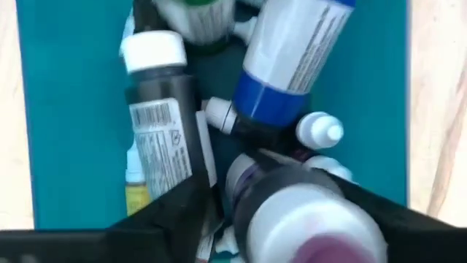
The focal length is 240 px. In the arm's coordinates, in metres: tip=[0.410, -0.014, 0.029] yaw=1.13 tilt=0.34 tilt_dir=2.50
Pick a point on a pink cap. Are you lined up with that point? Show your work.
Pink cap: at (314, 226)
Going straight down, the gripper lands at: (257, 175)
Error right in the picture ~ 0.003 m
Error up in the picture ~ -0.001 m
Picture right, in the arm's axes = (cos(yaw), sin(yaw)) = (cos(1.13), sin(1.13)) = (0.427, 0.904)
Picture up, in the arm's axes = (-sin(yaw), cos(yaw)) = (-0.904, 0.427)
Move = error right * picture right + error up * picture up = 0.003 * (0.427, 0.904) + (-0.001) * (-0.904, 0.427) = (0.002, 0.002) m
New position = tip + move = (0.410, -0.014) + (0.002, 0.002) = (0.412, -0.012) m
Distance to move = sqrt(0.002**2 + 0.002**2) = 0.003 m
Lined up (within 0.02 m)? 0.003 < 0.02, so yes
